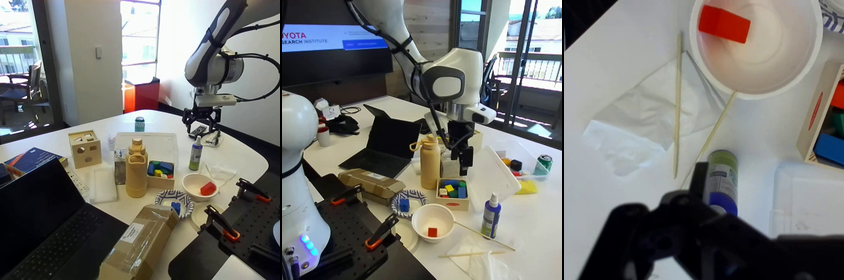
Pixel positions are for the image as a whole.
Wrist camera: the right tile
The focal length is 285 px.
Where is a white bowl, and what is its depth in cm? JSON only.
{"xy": [803, 72], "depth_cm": 34.5}
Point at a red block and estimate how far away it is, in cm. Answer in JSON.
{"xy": [726, 25], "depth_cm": 32.7}
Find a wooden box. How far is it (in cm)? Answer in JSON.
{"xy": [806, 136], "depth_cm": 39.2}
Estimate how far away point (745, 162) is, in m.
0.443
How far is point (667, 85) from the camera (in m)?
0.401
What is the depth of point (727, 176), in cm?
35.9
